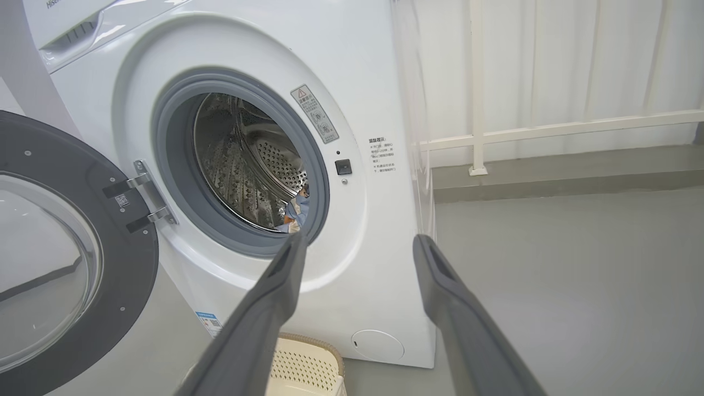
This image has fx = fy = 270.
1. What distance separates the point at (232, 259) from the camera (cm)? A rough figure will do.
The camera is 55 centimetres from the point at (232, 259).
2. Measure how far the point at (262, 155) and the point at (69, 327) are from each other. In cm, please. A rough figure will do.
The distance is about 54 centimetres.
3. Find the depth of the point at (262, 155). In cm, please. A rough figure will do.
The point at (262, 155) sits about 77 centimetres away.
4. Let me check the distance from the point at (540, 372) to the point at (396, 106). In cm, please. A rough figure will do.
roughly 56 centimetres
